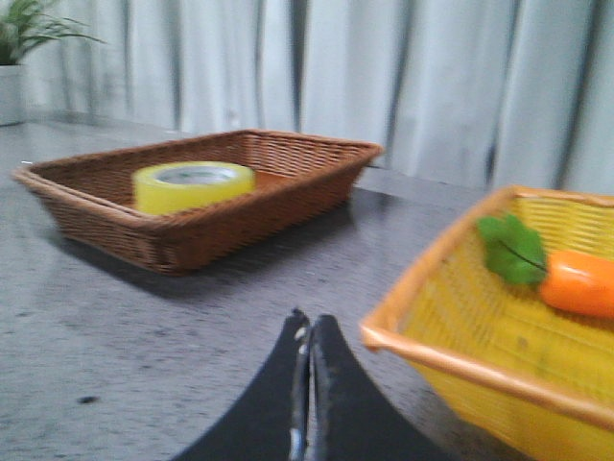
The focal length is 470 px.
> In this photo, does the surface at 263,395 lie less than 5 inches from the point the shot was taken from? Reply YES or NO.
YES
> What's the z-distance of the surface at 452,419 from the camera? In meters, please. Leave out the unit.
0.243
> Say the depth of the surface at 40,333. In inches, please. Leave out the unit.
12.2
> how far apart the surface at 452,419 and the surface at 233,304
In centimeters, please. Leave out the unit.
17.2
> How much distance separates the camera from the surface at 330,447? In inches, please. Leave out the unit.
2.5
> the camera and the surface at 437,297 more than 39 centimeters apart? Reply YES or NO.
NO
